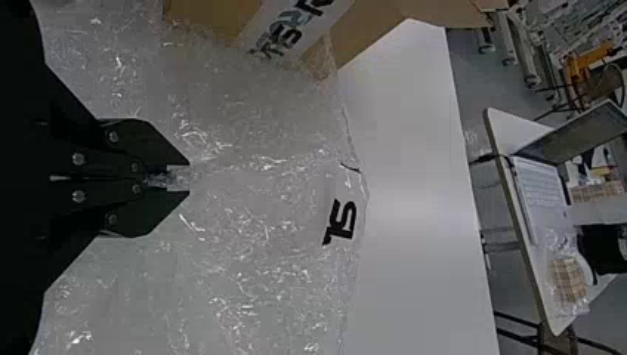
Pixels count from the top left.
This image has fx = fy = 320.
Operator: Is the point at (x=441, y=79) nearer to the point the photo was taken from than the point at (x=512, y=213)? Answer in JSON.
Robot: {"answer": true}
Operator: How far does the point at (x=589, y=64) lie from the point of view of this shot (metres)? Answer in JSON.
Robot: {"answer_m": 4.99}
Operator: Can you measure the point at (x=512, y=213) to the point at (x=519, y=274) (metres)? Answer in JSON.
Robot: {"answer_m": 1.83}
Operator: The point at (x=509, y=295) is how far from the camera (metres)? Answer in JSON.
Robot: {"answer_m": 2.14}
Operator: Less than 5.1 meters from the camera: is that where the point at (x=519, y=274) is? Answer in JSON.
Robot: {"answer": true}
